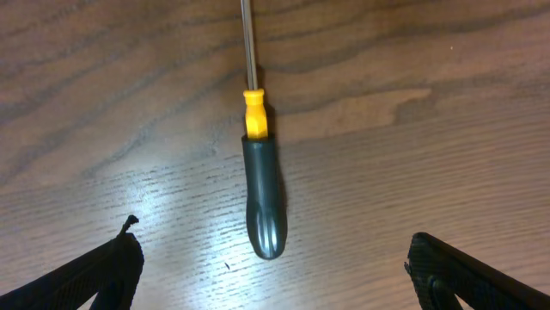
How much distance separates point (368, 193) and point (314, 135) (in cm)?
5.3

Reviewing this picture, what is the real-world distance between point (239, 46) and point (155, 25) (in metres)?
0.040

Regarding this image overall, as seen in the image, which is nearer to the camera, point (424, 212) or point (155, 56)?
point (155, 56)

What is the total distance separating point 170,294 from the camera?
0.624ft

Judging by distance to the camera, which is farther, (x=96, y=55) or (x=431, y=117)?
(x=431, y=117)

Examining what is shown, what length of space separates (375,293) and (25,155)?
24.0 cm

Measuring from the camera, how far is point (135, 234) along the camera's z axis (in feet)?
0.561

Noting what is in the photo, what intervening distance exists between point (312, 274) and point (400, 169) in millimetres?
93

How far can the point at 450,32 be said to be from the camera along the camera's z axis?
143mm

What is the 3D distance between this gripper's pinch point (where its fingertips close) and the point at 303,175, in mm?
76

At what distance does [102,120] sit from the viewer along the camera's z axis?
0.476ft

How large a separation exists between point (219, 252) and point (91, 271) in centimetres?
11.8

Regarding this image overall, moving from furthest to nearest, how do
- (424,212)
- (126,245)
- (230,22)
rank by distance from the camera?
(424,212) > (230,22) > (126,245)

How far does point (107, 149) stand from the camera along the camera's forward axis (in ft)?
0.494

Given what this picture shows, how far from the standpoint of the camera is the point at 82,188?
0.517 feet

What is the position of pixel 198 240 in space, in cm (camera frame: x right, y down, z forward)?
(-4.7, 5.5, 17.7)

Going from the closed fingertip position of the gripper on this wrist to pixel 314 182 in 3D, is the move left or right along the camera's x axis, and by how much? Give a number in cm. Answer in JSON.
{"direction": "right", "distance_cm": 2.5}

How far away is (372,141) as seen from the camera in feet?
0.528

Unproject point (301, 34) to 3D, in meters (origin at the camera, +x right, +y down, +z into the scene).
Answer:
(0.014, -0.059, 0.138)

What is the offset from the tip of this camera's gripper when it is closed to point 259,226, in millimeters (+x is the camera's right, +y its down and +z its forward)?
(-7, 5, 60)

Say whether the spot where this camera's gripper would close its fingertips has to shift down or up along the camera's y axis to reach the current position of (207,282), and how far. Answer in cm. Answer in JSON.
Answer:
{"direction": "down", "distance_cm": 5.2}

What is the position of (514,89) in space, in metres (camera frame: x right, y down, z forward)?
(0.137, -0.036, 0.156)

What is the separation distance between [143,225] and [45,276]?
0.111 metres

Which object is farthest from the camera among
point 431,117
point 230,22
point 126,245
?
point 431,117

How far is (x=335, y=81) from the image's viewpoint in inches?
5.79

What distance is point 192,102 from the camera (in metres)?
0.145
